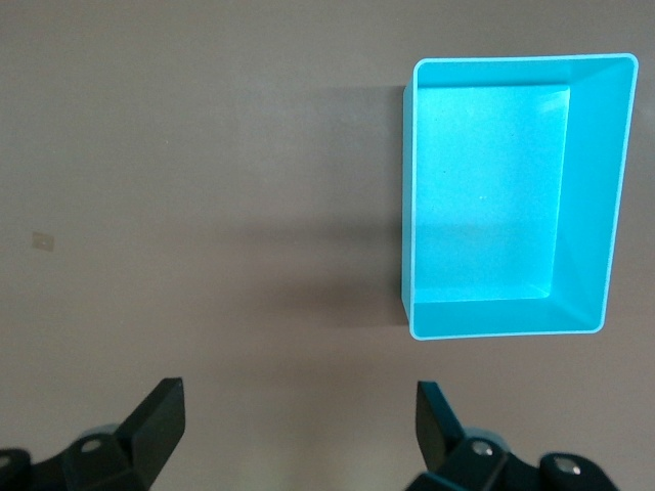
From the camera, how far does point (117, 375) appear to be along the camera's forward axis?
593 mm

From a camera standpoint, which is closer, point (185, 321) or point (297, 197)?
point (297, 197)

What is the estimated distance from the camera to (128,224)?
21.43 inches

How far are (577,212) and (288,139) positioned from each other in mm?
389

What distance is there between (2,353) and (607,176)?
33.55 inches

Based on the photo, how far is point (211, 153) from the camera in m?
0.526

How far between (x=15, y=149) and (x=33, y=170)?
32 mm

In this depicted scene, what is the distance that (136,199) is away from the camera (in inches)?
21.17

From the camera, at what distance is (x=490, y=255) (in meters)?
0.561

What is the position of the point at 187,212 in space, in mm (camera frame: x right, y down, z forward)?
(-195, -48, 542)

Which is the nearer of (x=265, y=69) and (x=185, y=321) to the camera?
(x=265, y=69)

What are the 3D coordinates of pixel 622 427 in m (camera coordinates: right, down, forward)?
(0.467, 0.287, 0.626)

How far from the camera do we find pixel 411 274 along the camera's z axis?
1.530 feet

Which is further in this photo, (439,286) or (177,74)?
(439,286)

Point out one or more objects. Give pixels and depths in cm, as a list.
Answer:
- box (587, 205): 49.1 cm

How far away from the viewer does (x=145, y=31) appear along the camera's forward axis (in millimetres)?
493

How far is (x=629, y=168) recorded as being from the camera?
0.538m

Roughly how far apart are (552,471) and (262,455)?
0.623m
